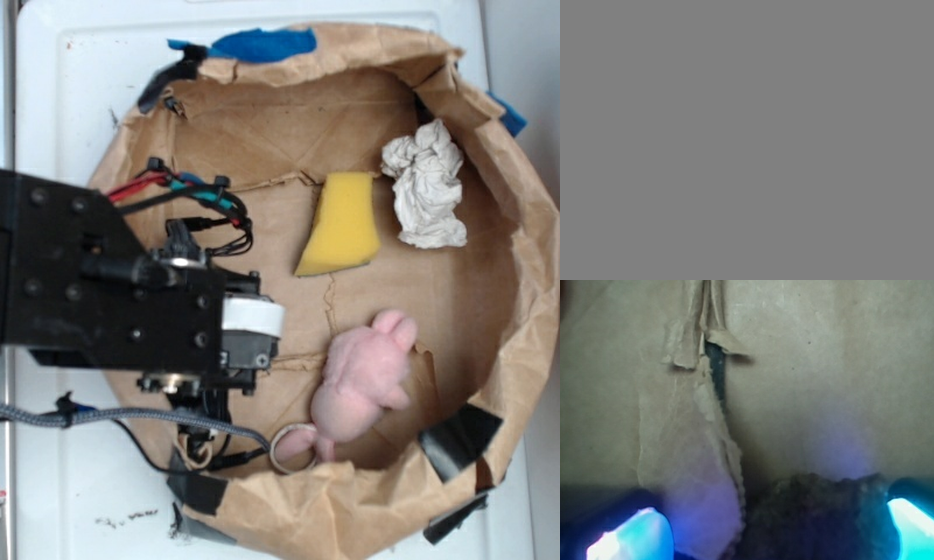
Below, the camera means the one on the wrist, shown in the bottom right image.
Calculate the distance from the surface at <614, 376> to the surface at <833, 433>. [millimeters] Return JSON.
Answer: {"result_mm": 55}
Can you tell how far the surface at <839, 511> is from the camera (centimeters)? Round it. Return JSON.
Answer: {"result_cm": 7}
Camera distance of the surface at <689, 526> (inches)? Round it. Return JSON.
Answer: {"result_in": 3}
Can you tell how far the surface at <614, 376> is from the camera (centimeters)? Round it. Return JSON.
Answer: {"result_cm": 7}
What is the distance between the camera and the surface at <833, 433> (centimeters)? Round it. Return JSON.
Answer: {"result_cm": 7}
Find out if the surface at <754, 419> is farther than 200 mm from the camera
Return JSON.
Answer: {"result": false}
